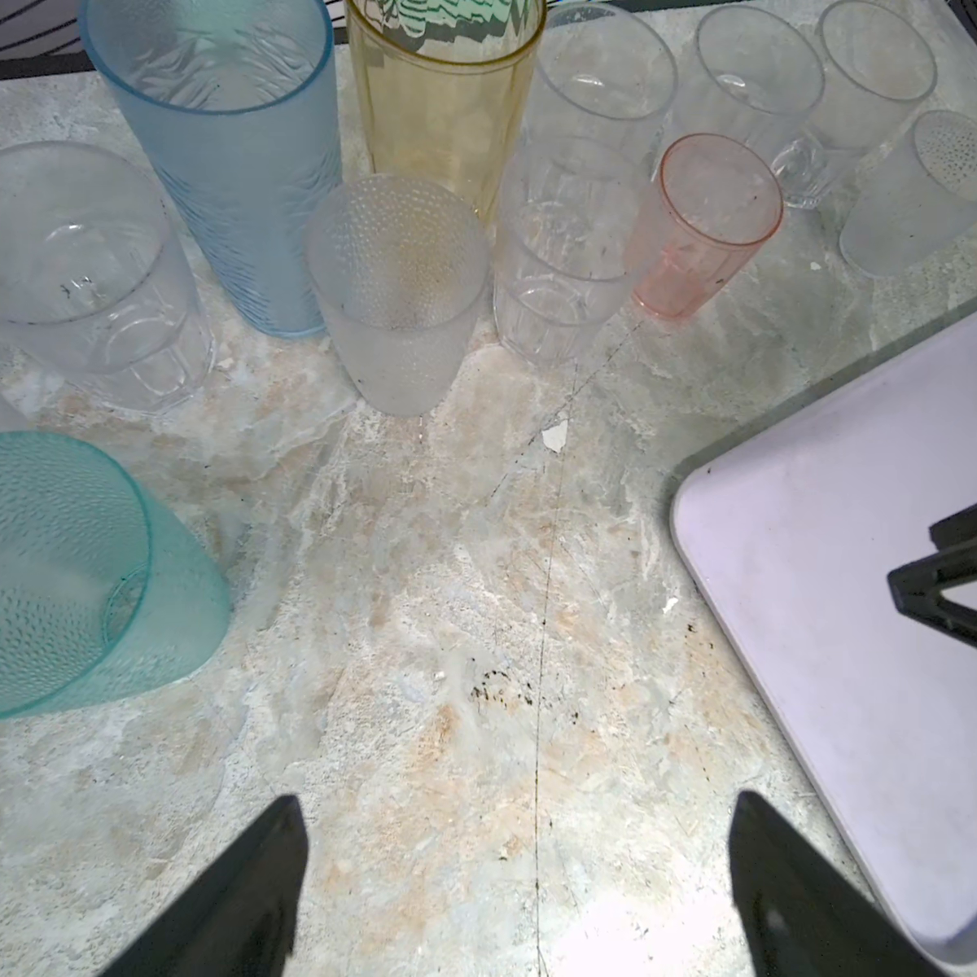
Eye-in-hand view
1. Of two statements, 'the lilac tray located at (972,775) is left of the centre' and 'the lilac tray located at (972,775) is right of the centre', which is true, the first or the second?
a. the first b. the second
b. the second
2. Is the frosted tumbler located at (28,592) lost if only the right half of the frame is kept?
a. yes b. no
a. yes
3. If the robot was trying to centre the lilac tray located at (972,775), did its aim overshoot to the right?
a. yes b. no
b. no
